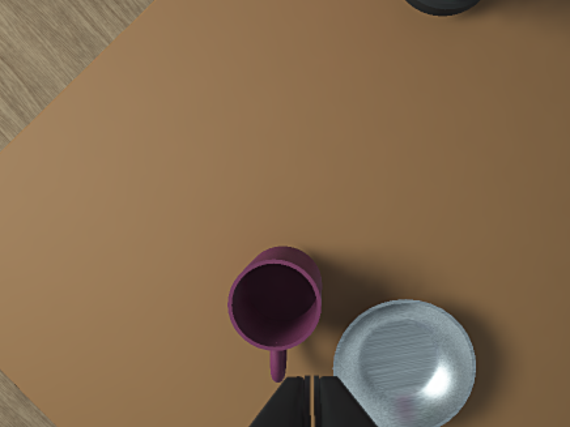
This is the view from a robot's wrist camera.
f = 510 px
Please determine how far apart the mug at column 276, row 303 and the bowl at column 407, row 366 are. Estimated: 13.0 cm.
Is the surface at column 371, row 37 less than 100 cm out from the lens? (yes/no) yes
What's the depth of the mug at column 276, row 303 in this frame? Somewhere near 45.3 cm.
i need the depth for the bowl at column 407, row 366 About 44.7 cm from the camera.
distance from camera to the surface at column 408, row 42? Maybe 43.5 cm.
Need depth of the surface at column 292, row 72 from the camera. 44.4 cm or so.
